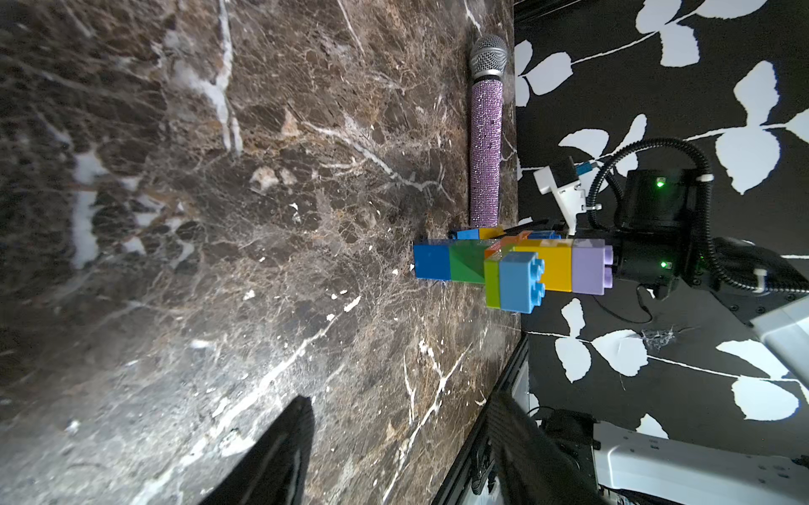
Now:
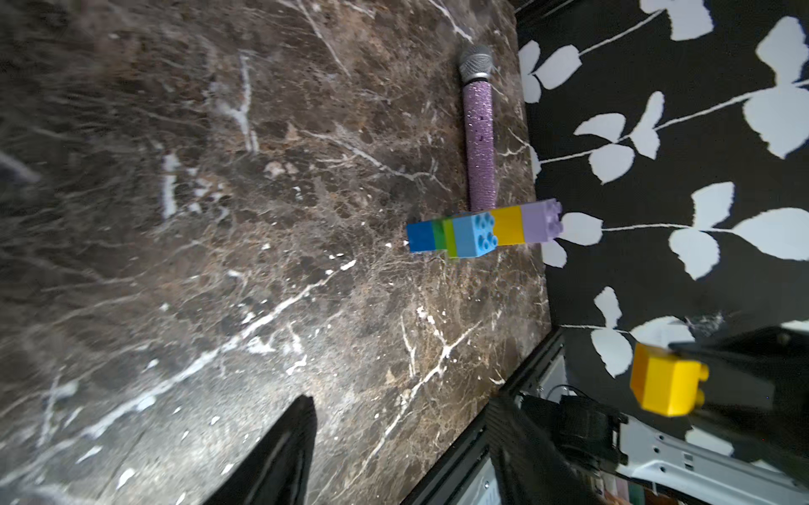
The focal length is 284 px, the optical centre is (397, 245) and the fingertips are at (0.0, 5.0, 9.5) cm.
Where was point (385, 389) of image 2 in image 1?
[385, 447]
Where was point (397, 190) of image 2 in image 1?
[406, 203]
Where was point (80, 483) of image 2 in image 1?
out of view
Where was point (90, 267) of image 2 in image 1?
out of view
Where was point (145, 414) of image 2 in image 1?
out of view
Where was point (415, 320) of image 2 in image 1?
[417, 357]
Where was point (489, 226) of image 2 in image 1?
[539, 273]
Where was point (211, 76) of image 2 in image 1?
[168, 19]
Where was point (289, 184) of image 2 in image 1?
[284, 201]
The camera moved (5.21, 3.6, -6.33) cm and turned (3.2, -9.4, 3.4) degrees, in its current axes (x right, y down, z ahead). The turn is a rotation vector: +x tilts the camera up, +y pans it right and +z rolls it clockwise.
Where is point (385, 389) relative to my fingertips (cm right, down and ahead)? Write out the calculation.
Match in image 1: (385, 447)
Lens distortion: small
Without the rotation = (385, 447) rotated by (-3.2, 9.4, -3.4) degrees = (445, 473)
Parallax in y = 473 - 389 = 84 px
Pixels from centre = 473 - 245 = 228 px
Depth = (focal length * move down - pixels from centre * move ahead) / parallax = (284 * 3.6 - 228 * (-6.33)) / 84 = (1022.4 - (-1443.24)) / 84 = 2465.64 / 84 = 29.4 cm
Right of the camera ~ -1.2 cm
Down from the camera ~ 14.0 cm
Offset = (right, down, depth) - fingertips = (-1.2, 14.0, 29.4) - (0.0, 5.0, 9.5) = (-1.2, 9.0, 19.9) cm
Is that point where the fingertips would close? no
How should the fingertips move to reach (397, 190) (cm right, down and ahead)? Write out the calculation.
Match in image 1: (406, 203)
Lens distortion: small
Without the rotation = (406, 203) rotated by (-3.2, 9.4, -3.4) degrees = (451, 217)
Parallax in x = 451 - 397 = 54 px
Pixels from centre = 451 - 397 = 54 px
Depth = (focal length * move right - pixels from centre * move ahead) / parallax = (284 * 5.21 - 54 * (-6.33)) / 54 = (1479.64 - (-341.82)) / 54 = 1821.46 / 54 = 33.7 cm
Right of the camera ~ 0.0 cm
Down from the camera ~ -6.1 cm
Offset = (right, down, depth) - fingertips = (0.0, -6.1, 33.7) - (0.0, 5.0, 9.5) = (0.0, -11.1, 24.2) cm
Is that point where the fingertips would close? no
